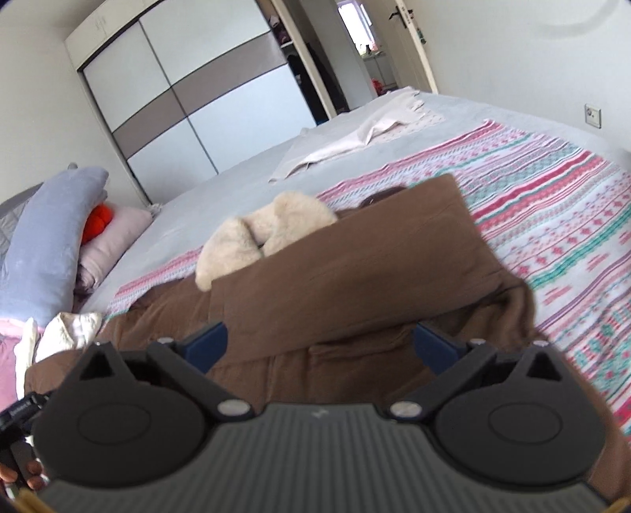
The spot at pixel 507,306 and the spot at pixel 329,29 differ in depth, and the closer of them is the spot at pixel 507,306.
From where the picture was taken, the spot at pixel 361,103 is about 3.52 m away.
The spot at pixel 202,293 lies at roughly 0.45 m from the camera.
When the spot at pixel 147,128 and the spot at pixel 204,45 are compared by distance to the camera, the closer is the spot at pixel 204,45.
